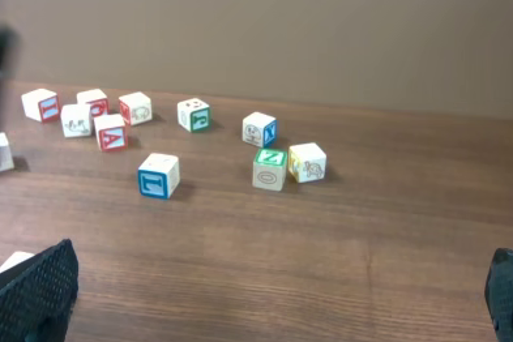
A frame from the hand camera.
Splitting the picture with one vertical line so the baseball cube @ x=308, y=159 and the bird cube @ x=158, y=174 land on different sides, which side gets the bird cube @ x=158, y=174: left or right?
Left.
To drop the bird cube @ x=158, y=174 out of the shot soonest, which way should the camera pan, right or left?
Right.
